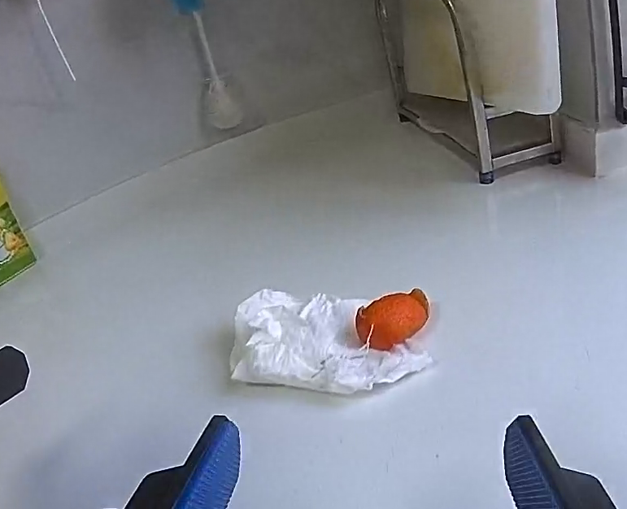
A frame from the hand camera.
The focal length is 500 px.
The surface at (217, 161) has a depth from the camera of 0.576m.
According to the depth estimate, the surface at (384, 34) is 0.526m from the camera.
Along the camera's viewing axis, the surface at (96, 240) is 0.557m out.
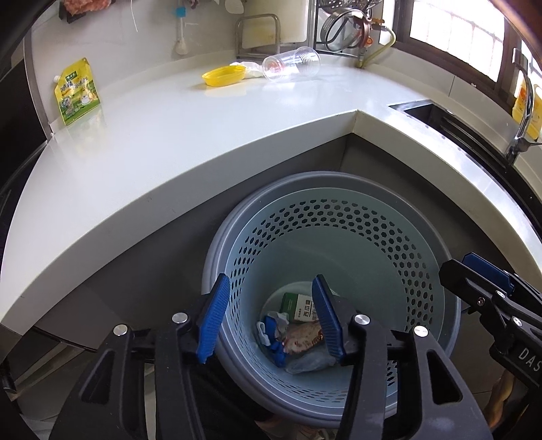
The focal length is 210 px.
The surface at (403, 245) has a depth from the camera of 0.240m.
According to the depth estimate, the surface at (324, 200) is 0.263m from the camera.
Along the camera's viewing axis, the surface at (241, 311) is 0.235m out.
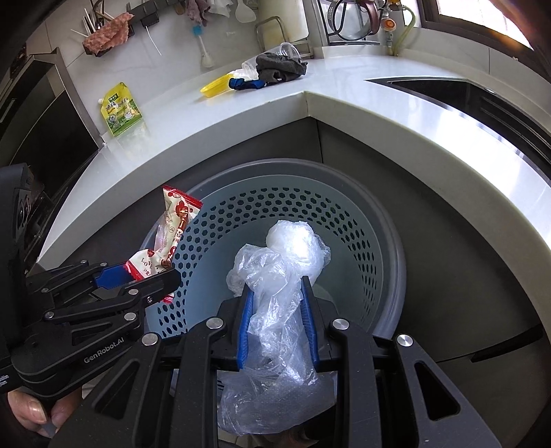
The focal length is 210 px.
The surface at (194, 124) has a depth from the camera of 0.226m.
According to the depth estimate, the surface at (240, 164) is 0.254m from the camera.
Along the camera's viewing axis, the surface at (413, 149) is 0.126m out.
